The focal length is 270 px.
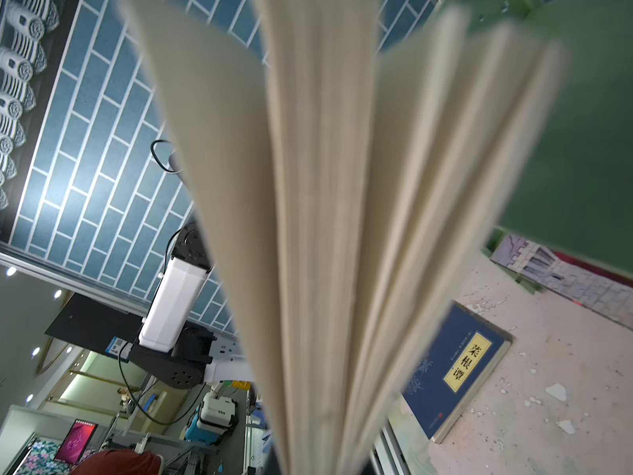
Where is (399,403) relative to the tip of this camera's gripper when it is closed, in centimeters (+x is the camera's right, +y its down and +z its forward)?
(15.6, 23.9, 40.2)

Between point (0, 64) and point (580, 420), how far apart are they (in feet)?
3.52

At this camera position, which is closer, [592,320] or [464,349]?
[592,320]

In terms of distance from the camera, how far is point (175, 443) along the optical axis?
98.62 inches

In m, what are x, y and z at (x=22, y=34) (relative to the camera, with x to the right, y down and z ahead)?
(-0.559, -0.360, 0.521)

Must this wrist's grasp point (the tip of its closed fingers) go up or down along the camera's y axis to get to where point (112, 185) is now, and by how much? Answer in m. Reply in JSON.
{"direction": "up", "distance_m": 0.169}

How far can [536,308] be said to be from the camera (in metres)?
0.39

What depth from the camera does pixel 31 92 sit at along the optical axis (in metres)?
0.55

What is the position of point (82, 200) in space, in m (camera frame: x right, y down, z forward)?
(-0.560, -0.082, 0.636)

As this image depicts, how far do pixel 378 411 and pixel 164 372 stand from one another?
18.38 inches

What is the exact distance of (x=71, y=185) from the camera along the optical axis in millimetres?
621

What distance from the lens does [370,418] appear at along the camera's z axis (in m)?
0.06

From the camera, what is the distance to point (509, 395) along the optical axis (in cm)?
36.8

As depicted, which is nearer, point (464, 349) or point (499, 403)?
point (499, 403)

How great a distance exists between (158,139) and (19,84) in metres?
0.26

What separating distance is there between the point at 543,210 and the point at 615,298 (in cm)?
14.8

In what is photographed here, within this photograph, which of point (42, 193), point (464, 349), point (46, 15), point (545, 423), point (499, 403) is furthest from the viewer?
point (42, 193)

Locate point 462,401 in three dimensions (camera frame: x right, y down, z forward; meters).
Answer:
(0.224, 0.237, 0.405)

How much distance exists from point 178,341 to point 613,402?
1.917 ft

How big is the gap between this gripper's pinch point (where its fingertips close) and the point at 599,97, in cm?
23.8

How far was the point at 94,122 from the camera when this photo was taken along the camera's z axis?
58.7 centimetres

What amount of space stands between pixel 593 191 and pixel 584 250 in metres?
0.03

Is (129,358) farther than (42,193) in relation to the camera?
No

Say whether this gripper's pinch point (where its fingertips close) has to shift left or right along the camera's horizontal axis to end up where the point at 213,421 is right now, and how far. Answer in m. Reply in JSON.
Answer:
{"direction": "left", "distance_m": 0.030}

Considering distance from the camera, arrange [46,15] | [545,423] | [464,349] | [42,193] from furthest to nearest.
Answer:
[42,193] > [46,15] > [464,349] > [545,423]

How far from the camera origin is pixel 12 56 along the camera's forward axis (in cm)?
52.8

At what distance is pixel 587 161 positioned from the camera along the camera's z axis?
159mm
